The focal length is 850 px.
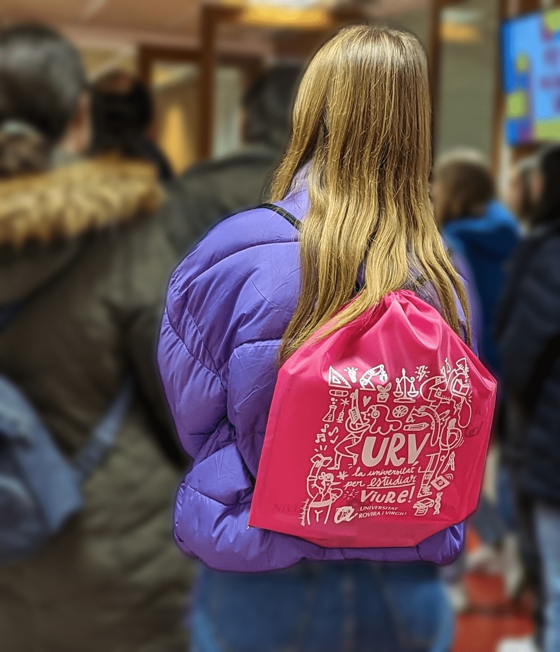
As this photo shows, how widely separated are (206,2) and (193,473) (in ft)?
17.6

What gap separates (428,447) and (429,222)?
7.1 inches

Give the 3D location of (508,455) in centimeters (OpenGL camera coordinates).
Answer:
(72, -41, -267)

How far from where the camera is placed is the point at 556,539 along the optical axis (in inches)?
87.0

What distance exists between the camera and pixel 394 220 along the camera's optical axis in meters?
0.66

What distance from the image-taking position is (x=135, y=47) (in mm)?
8055

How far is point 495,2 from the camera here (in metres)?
3.80

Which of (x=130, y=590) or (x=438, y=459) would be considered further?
(x=130, y=590)

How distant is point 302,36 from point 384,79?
4.15m

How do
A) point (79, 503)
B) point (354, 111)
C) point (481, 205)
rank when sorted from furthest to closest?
point (481, 205) > point (79, 503) > point (354, 111)

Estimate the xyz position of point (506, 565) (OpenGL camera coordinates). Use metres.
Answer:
(0.95, -1.00, -3.55)

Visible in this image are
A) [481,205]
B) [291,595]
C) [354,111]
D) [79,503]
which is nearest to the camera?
[354,111]

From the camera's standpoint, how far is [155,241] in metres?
1.54

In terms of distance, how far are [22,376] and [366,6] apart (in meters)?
4.52

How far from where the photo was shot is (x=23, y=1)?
6898mm

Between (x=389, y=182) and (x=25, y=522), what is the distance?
3.24 ft

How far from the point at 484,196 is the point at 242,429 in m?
2.34

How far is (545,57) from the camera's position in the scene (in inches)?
118

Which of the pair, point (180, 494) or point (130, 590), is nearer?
point (180, 494)

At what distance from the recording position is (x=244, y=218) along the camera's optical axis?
65 centimetres

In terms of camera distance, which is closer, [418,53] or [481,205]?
[418,53]

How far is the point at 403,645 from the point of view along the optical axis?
1.22 metres

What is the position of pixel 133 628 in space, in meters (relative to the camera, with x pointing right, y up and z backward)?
(-0.28, -0.57, -1.59)
